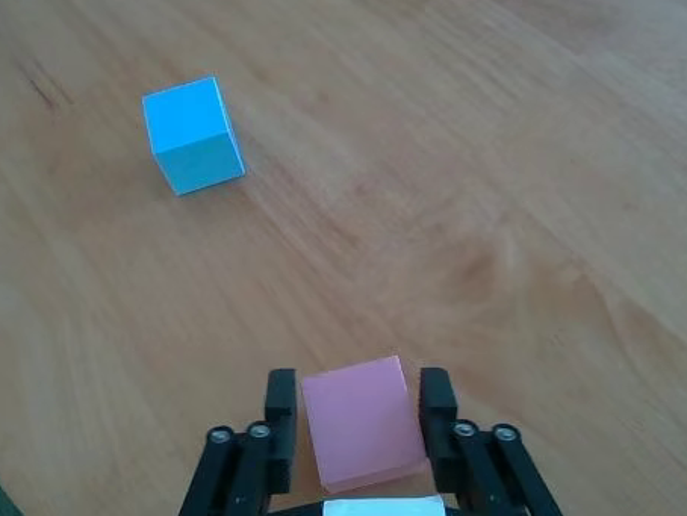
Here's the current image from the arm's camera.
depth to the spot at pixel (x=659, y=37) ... 261 mm.
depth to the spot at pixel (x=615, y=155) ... 237 mm.
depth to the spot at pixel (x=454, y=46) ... 269 mm.
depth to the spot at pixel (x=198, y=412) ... 205 mm.
